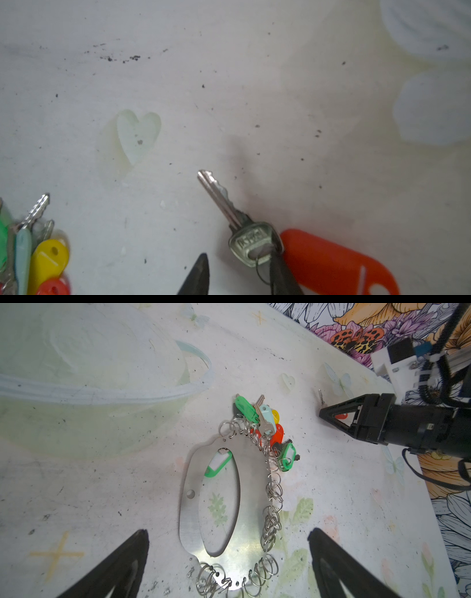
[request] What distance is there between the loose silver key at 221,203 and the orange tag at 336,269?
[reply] Straight line: 0.062 m.
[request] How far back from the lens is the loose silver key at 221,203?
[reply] I'd say 0.106 m.
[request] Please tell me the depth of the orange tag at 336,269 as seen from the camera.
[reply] The orange tag at 336,269 sits about 0.088 m away.
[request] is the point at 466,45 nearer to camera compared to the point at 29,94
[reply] yes
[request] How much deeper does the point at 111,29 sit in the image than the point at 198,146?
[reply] The gap is 0.028 m.
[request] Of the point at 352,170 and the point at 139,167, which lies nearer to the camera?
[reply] That's the point at 352,170.
